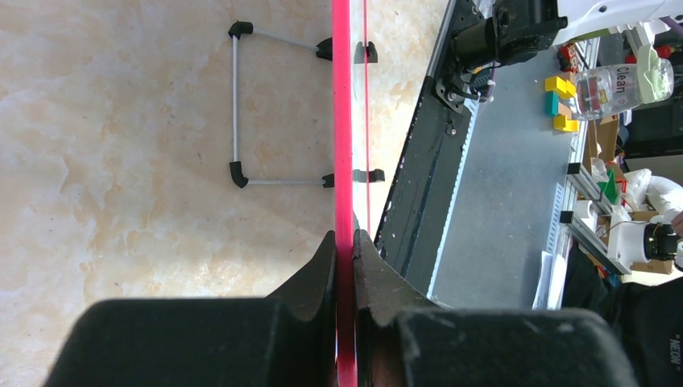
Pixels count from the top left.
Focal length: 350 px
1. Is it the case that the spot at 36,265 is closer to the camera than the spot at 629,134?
Yes
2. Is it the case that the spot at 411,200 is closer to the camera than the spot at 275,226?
No
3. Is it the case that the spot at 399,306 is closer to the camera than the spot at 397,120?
Yes
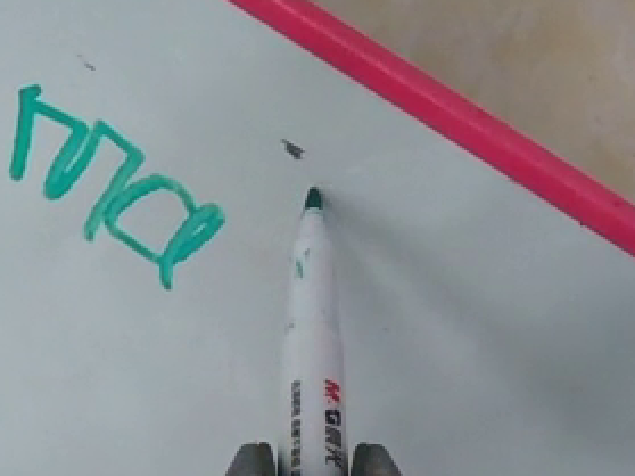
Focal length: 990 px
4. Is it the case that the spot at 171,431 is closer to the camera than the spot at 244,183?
No
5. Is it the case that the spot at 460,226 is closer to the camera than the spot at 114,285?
Yes
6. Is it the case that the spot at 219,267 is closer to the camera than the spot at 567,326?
No
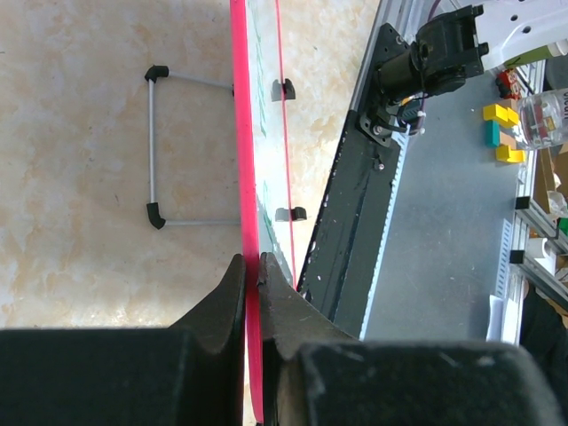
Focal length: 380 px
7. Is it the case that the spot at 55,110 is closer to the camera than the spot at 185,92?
Yes
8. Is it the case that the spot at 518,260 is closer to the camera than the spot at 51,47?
No
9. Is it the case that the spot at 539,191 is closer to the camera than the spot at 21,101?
No
